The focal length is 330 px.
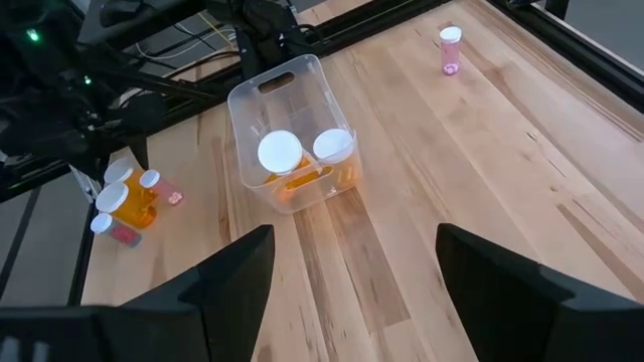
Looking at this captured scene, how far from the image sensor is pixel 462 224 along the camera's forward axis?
0.347m

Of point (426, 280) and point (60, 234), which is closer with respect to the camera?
point (426, 280)

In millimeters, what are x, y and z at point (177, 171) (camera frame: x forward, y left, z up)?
(528, 245, 15)

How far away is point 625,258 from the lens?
0.947 ft

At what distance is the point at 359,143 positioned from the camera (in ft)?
1.481

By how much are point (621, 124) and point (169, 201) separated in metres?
0.584

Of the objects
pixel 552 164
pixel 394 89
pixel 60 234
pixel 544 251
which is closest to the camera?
pixel 544 251

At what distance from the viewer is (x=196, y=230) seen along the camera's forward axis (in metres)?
0.448

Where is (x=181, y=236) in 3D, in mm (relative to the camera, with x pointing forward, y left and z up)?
(450, 204, -78)

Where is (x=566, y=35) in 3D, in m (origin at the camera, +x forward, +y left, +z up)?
(0.434, -0.320, 0.195)

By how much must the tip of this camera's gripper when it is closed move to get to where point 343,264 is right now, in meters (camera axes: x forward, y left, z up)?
(0.252, -0.006, -0.075)

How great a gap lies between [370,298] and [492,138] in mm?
240

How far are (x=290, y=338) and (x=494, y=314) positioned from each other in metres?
0.301

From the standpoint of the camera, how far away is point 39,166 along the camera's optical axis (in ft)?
2.078

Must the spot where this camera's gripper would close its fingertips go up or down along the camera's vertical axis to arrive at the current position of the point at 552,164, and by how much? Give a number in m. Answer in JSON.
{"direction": "up", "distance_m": 0.036}

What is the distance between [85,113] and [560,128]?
1.730ft

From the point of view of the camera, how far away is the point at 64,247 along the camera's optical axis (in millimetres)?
518

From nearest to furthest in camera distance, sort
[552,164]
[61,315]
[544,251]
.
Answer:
[61,315]
[544,251]
[552,164]

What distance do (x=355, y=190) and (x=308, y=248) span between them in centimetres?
9.3

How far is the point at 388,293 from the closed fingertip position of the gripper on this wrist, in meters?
0.247

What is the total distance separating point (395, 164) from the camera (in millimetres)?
414

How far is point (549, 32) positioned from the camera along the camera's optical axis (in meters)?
0.445

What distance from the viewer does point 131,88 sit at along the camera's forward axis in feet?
2.354

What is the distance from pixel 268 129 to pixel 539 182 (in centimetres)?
37.3

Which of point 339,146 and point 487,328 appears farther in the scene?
point 339,146

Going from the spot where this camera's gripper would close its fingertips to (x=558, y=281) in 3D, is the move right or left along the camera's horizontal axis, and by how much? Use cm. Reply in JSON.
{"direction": "right", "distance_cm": 3.7}

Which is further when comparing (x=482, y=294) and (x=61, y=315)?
(x=482, y=294)
